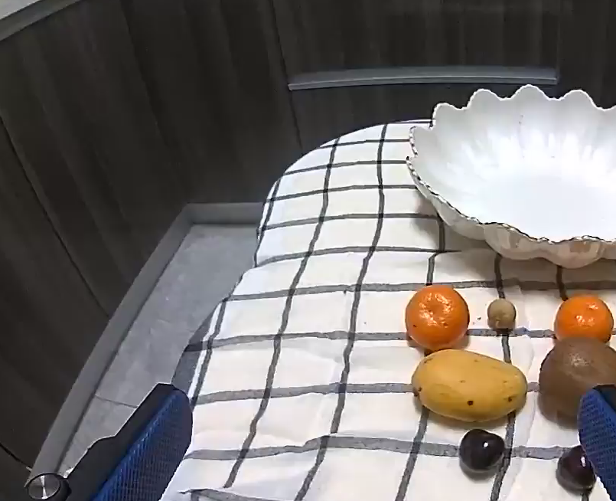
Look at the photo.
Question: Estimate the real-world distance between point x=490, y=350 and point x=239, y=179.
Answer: 100.2 cm

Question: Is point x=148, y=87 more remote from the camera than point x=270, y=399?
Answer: yes

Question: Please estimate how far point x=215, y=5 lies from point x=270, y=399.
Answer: 89.4 cm

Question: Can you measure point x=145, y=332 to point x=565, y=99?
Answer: 103.0 cm

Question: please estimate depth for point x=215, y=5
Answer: 92.7 cm

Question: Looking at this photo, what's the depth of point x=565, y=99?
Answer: 48.0 cm

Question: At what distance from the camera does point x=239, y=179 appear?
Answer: 124.0 cm

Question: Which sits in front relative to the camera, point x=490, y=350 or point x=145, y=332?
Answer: point x=490, y=350

